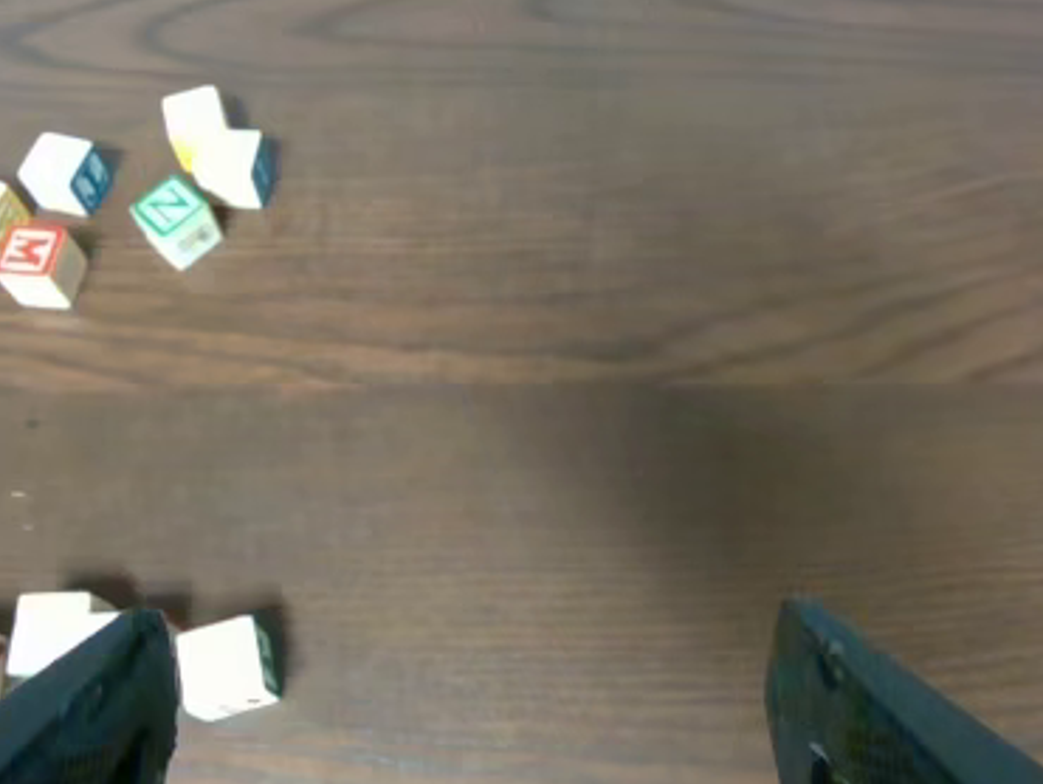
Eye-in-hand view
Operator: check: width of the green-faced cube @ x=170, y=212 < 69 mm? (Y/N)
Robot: Y
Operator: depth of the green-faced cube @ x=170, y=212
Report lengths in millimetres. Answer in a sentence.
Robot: From the lens, the green-faced cube @ x=170, y=212 is about 458 mm away.
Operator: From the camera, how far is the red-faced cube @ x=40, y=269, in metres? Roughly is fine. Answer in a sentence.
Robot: The range from the camera to the red-faced cube @ x=40, y=269 is 0.45 m.
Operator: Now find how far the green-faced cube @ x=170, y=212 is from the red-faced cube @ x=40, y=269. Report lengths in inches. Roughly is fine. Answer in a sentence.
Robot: The distance of the red-faced cube @ x=40, y=269 from the green-faced cube @ x=170, y=212 is about 3 in.
